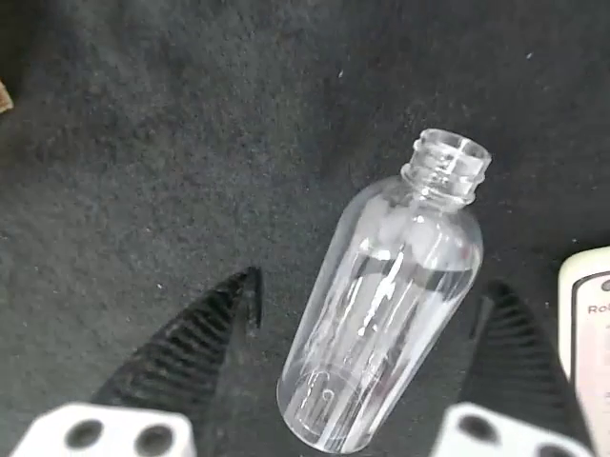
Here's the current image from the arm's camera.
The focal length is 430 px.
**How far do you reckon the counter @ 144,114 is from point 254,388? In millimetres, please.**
129 millimetres

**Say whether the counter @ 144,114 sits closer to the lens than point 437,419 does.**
yes

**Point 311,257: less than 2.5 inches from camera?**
no

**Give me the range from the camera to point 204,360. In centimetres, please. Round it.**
10 centimetres

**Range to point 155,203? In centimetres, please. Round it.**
15 centimetres

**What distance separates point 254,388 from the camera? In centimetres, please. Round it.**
20 centimetres

